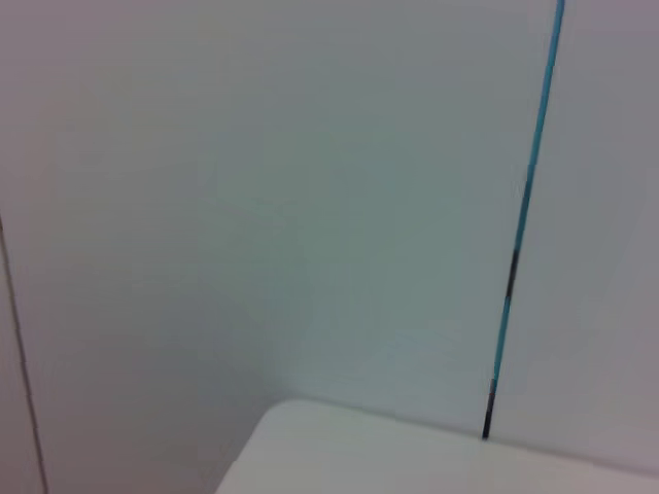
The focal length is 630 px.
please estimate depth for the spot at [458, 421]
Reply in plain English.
45.4 cm from the camera.
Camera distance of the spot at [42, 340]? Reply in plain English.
The spot at [42, 340] sits about 54.1 cm away.
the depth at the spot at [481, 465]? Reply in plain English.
About 42.1 cm.
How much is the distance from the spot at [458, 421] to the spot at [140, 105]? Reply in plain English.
Best guess: 31.7 cm.
